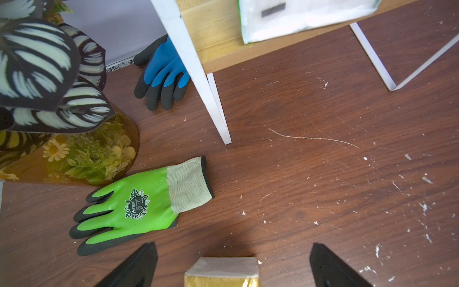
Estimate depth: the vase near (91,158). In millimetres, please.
227

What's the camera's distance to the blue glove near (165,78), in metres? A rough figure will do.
0.30

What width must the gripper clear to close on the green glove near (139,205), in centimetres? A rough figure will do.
9

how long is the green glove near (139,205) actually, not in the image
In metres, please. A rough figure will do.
0.23

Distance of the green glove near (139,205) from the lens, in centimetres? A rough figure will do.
26

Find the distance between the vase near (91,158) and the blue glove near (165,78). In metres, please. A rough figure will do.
0.17

